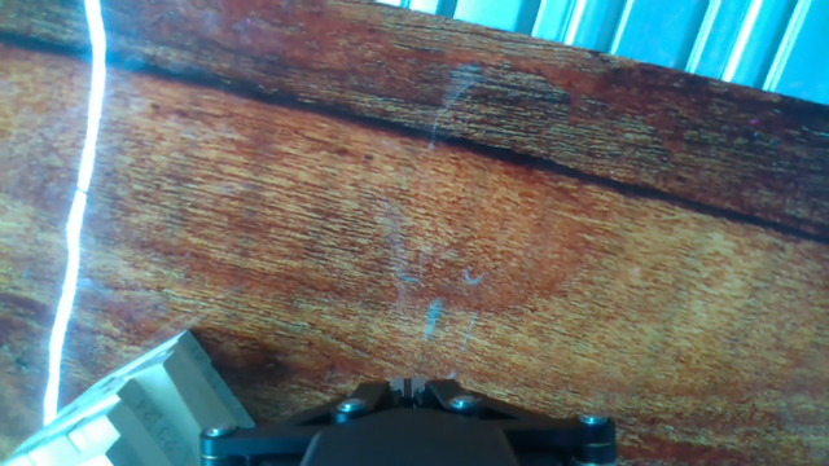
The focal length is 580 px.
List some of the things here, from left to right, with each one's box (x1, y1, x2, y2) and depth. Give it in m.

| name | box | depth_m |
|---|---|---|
| white plastic block | [4, 331, 254, 466] | 0.296 |
| white cable | [43, 0, 106, 426] | 0.343 |

